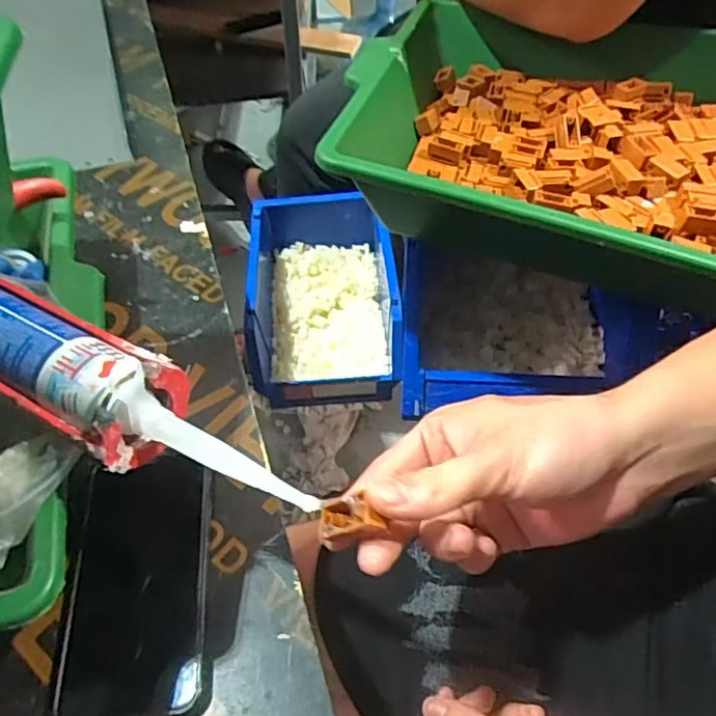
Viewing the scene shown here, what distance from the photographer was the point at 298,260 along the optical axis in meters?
0.73

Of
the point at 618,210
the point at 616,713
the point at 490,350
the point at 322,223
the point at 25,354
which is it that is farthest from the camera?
the point at 322,223

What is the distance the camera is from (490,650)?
0.38 meters

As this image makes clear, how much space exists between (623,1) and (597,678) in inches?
21.98

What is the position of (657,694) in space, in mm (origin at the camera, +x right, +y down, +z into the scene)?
(170, 191, 350)

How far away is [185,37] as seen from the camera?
1.34m

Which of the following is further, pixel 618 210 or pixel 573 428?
pixel 618 210

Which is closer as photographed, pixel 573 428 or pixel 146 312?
pixel 573 428

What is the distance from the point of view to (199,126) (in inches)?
71.19

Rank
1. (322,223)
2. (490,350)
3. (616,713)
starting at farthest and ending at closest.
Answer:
(322,223) → (490,350) → (616,713)

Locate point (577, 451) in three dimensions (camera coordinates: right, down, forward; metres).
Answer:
(0.094, 0.040, 0.265)

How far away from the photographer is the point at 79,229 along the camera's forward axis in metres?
0.57

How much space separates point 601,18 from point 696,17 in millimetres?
109

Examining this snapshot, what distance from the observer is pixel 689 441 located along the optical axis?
0.922 feet

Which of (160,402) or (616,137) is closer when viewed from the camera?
(160,402)

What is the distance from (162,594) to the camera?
446mm

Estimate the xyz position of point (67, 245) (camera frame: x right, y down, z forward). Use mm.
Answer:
(-210, -81, 446)

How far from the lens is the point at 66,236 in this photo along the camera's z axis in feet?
1.48

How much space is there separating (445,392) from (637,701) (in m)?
0.27

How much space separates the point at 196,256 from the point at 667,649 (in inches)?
18.05

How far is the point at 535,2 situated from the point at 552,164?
17.1 cm

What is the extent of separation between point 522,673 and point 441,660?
5.0 centimetres

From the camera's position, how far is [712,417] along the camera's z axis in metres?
0.28
